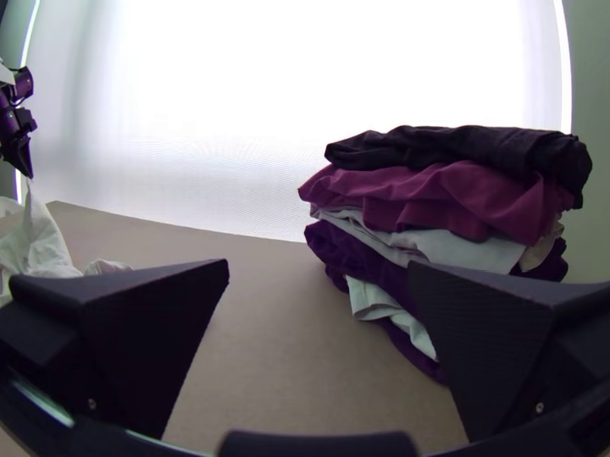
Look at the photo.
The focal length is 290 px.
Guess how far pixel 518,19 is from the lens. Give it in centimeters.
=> It's 42.3 centimeters away.
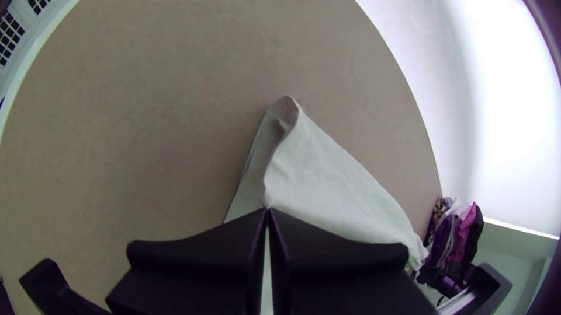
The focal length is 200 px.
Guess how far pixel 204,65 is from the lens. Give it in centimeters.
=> It's 14.1 centimeters away.
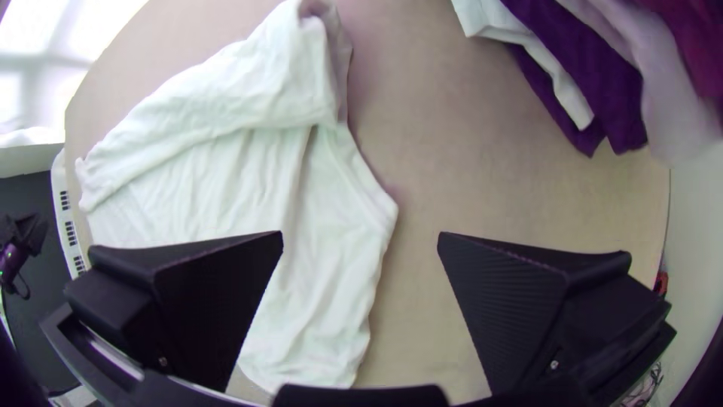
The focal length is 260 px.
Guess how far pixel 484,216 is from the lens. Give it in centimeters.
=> It's 18.8 centimeters away.
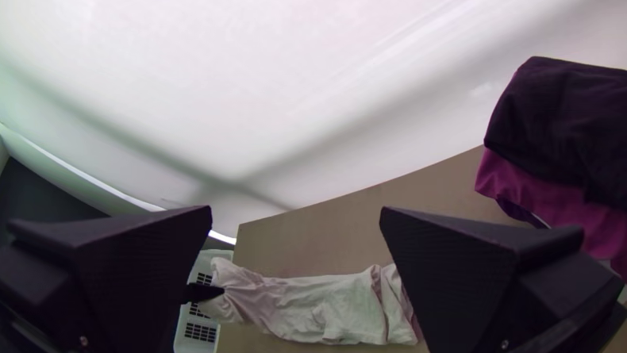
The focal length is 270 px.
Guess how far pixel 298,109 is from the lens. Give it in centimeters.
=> It's 54.4 centimeters away.
